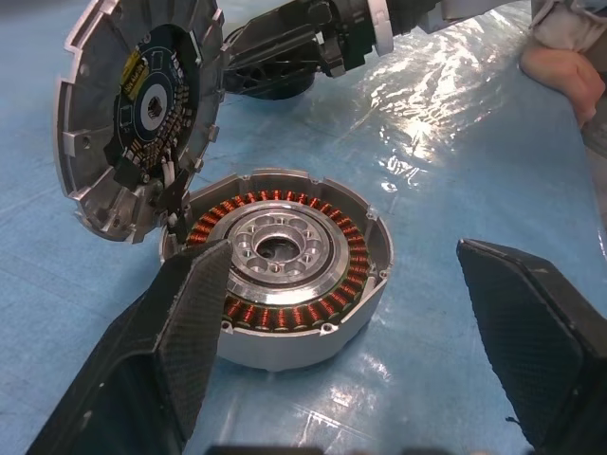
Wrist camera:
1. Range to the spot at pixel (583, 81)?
0.372 m
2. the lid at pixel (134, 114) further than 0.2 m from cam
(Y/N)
N
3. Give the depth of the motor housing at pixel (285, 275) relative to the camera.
0.144 m
